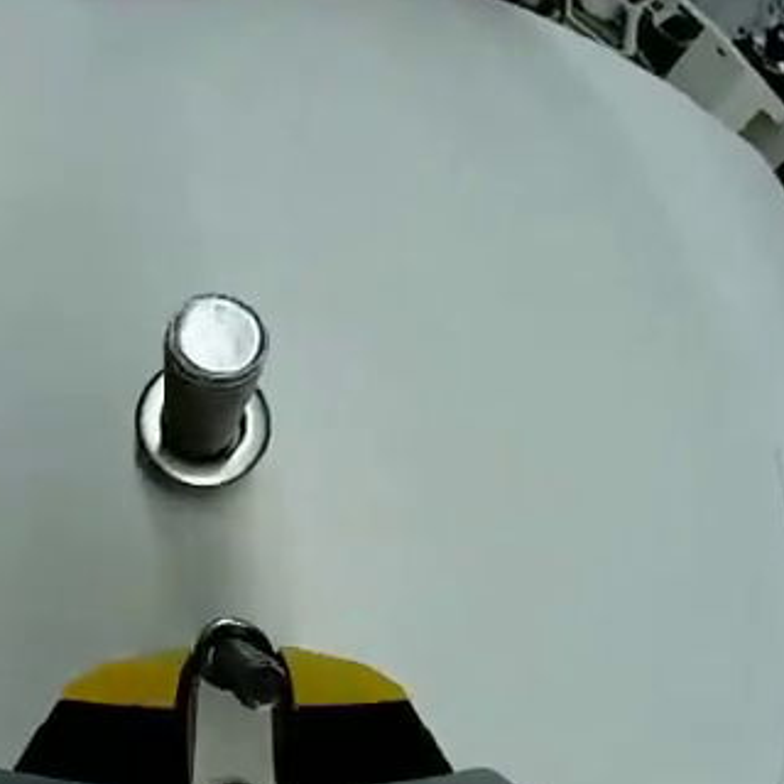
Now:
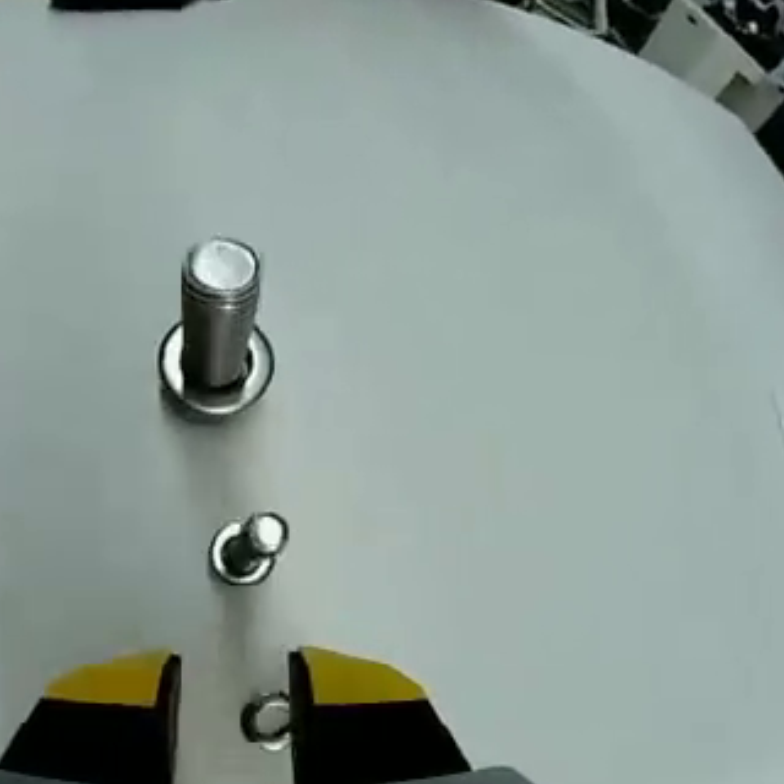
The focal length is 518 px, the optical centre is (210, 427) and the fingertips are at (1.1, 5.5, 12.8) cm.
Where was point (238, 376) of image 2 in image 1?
[228, 443]
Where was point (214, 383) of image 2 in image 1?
[198, 452]
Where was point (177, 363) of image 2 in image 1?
[157, 421]
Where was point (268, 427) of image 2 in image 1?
[259, 495]
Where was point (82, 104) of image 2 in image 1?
[82, 87]
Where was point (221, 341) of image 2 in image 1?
[211, 419]
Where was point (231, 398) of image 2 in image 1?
[217, 467]
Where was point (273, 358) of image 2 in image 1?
[269, 420]
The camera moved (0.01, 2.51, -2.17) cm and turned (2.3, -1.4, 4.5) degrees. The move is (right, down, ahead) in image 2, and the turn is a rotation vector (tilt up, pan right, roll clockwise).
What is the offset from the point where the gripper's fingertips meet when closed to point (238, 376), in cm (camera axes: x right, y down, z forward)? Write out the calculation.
Same point in image 1: (228, 443)
Lens distortion: small
Without the rotation = (228, 443) rotated by (-2.3, 1.4, -4.5) degrees = (243, 462)
Disparity in y = 462 - 376 = 86 px
Pixels from centre = 462 - 427 = 35 px
Depth = (focal length * move down - pixels from centre * move ahead) / disparity = (518 * 2.51 - 35 * (-2.17)) / 86 = (1300.18 - (-75.95)) / 86 = 1376.13 / 86 = 16.0 cm
Right of the camera = (x - centre x) * depth / focal length = (238 - 210) * 16.0 / 518 = 0.9 cm
Down from the camera = (y - centre y) * depth / focal length = (376 - 427) * 16.0 / 518 = -1.6 cm
Offset = (right, down, depth) - fingertips = (0.9, -1.6, 16.0) - (1.1, 5.5, 12.8) = (-0.2, -7.1, 3.2) cm
Between the fingers? no
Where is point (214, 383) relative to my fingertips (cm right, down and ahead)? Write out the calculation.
Same point in image 1: (198, 452)
Lens distortion: small
Without the rotation = (198, 452) rotated by (-2.3, 1.4, -4.5) degrees = (213, 473)
Disparity in y = 473 - 383 = 90 px
Pixels from centre = 473 - 427 = 46 px
Depth = (focal length * move down - pixels from centre * move ahead) / disparity = (518 * 2.51 - 46 * (-2.17)) / 90 = (1300.18 - (-99.82)) / 90 = 1400 / 90 = 15.6 cm
Right of the camera = (x - centre x) * depth / focal length = (214 - 210) * 15.6 / 518 = 0.1 cm
Down from the camera = (y - centre y) * depth / focal length = (383 - 427) * 15.6 / 518 = -1.3 cm
Offset = (right, down, depth) - fingertips = (0.1, -1.3, 15.6) - (1.1, 5.5, 12.8) = (-1.0, -6.8, 2.8) cm
Between the fingers? no
